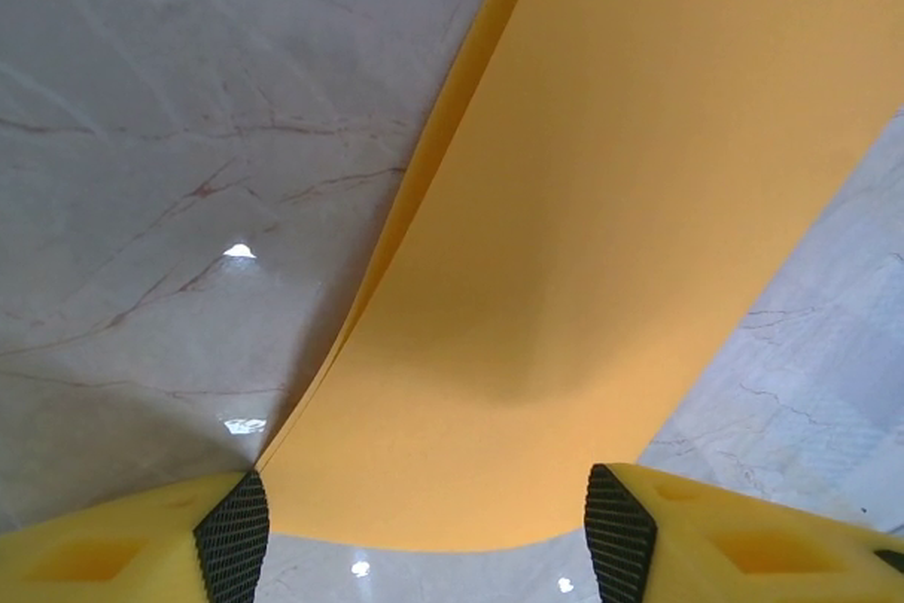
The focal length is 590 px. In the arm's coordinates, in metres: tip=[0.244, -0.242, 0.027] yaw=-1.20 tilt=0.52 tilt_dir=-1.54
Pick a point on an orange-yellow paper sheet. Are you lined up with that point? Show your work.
Orange-yellow paper sheet: pixel (693, 72)
Where the gripper would land: (391, 440)
Error right in the image ≈ 0.050 m
Error up in the image ≈ 0.057 m
Image right, in the arm's axes = (cos(yaw), sin(yaw)) = (cos(-1.20), sin(-1.20)) = (0.362, -0.932)
Image up, in the arm's axes = (-sin(yaw), cos(yaw)) = (0.932, 0.362)
Move = error right × image right + error up × image up = 0.050 × (0.362, -0.932) + 0.057 × (0.932, 0.362) = (0.071, -0.026) m
New position = tip + move = (0.244, -0.242) + (0.071, -0.026) = (0.315, -0.268) m
Length of the move = √(0.071² + (-0.026)²) = 0.076 m
Lined up (within 0.02 m)? 0.076 ≥ 0.02, so no
